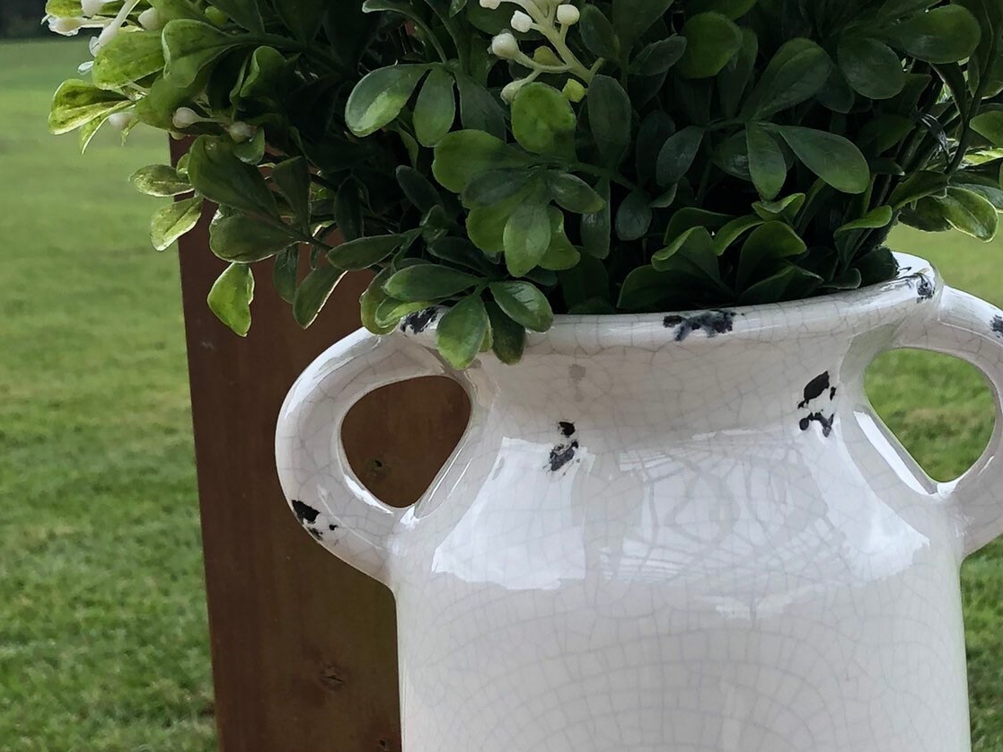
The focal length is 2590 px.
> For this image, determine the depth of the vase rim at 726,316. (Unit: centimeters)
54.4 cm
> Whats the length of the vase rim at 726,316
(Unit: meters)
0.113 m
